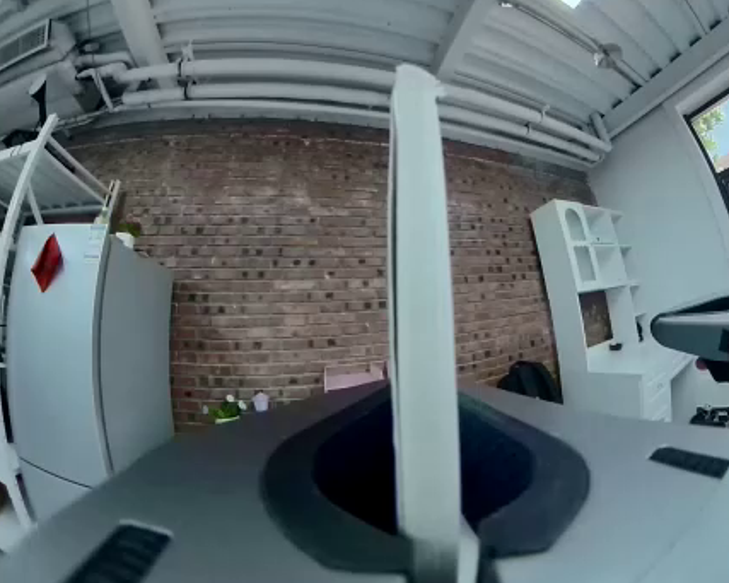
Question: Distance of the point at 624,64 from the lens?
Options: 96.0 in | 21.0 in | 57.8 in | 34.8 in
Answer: 34.8 in

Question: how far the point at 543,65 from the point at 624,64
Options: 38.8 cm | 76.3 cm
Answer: 76.3 cm

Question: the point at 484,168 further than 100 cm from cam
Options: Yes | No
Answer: Yes

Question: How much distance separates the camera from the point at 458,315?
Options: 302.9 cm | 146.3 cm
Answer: 146.3 cm

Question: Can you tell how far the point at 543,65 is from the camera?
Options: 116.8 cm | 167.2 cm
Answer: 116.8 cm

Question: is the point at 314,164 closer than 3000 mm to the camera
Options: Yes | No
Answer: Yes

